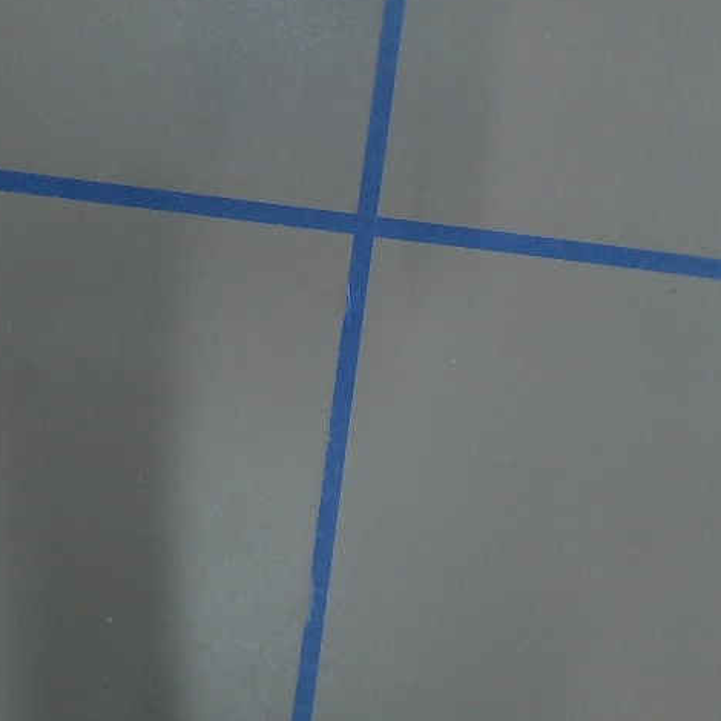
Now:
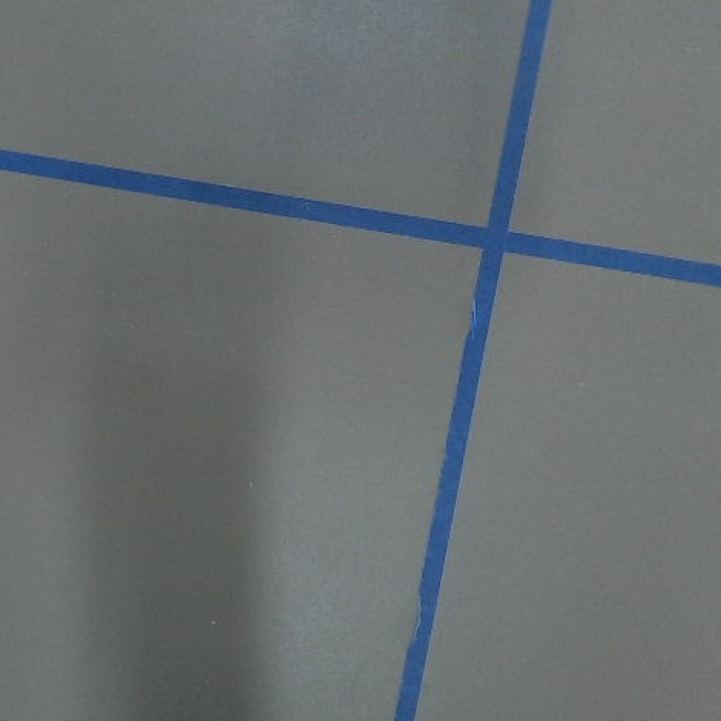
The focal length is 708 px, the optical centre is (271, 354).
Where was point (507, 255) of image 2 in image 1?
[377, 240]
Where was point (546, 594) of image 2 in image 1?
[434, 566]
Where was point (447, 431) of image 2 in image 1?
[330, 414]
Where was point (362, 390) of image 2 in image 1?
[246, 378]
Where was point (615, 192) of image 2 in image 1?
[476, 175]
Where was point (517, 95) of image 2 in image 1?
[379, 85]
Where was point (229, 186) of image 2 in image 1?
[101, 182]
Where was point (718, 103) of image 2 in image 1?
[567, 87]
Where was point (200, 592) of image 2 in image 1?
[95, 590]
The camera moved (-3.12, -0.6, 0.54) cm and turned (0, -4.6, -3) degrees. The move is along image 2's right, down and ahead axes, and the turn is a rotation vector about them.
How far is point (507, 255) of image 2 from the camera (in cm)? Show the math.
Same point in image 1: (377, 240)
Lens distortion: small
With the camera's turn undone = (377, 240) rotated by (0, 4.6, 3) degrees = (442, 245)
Shift in x = 442 − 507 = -65 px
Pixels from centre = 442 − 271 = 171 px
Depth = (focal length × move right − pixels from centre × move ahead) ÷ shift = (708 × (-3.12) − 171 × 0.54) ÷ (-65) = (-2208.96 − 92.34) ÷ (-65) = -2301.3 ÷ (-65) = 35.4 cm
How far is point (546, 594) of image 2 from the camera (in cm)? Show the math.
Same point in image 1: (434, 566)
Lens distortion: small
With the camera's turn undone = (434, 566) rotated by (0, 4.6, 3) degrees = (483, 580)
Shift in x = 483 − 546 = -63 px
Pixels from centre = 483 − 271 = 212 px
Depth = (focal length × move right − pixels from centre × move ahead) ÷ shift = (708 × (-3.12) − 212 × 0.54) ÷ (-63) = (-2208.96 − 114.48) ÷ (-63) = -2323.44 ÷ (-63) = 36.9 cm
